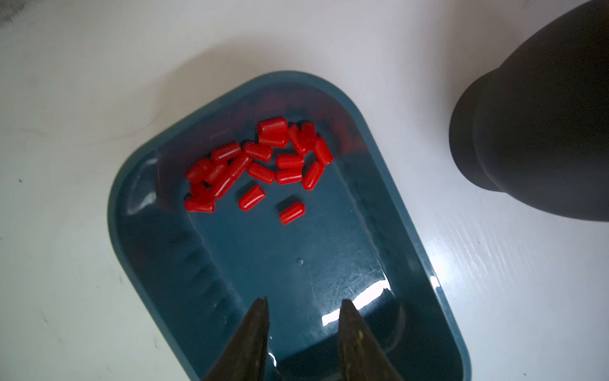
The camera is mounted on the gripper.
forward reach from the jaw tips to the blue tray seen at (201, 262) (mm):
74
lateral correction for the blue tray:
left
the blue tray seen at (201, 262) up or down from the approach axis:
down
